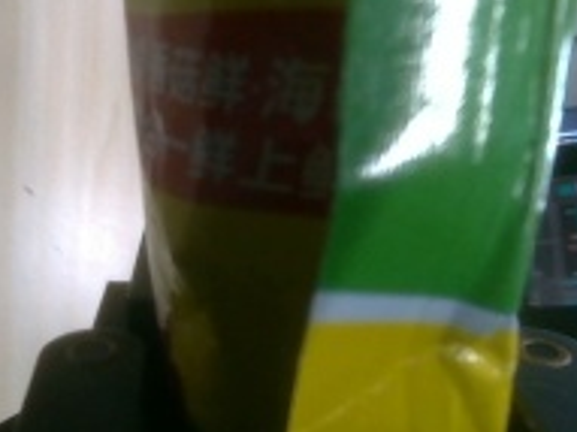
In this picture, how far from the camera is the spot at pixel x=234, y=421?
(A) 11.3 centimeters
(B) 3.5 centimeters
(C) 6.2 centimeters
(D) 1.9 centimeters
C

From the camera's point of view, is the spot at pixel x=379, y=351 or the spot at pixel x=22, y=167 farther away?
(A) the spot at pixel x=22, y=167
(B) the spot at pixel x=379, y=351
A

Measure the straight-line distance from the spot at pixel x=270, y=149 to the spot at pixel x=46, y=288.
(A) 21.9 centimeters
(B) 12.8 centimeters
A

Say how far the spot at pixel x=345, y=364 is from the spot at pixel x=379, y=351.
0.3 centimeters.

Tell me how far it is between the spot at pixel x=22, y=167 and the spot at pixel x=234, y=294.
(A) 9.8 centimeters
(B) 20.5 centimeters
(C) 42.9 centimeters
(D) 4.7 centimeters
B

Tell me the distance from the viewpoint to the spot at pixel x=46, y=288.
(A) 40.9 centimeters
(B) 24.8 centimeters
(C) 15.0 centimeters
B

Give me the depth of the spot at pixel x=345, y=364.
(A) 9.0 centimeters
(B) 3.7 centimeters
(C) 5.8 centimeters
C

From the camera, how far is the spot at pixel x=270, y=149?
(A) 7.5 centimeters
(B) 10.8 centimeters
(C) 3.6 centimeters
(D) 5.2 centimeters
D

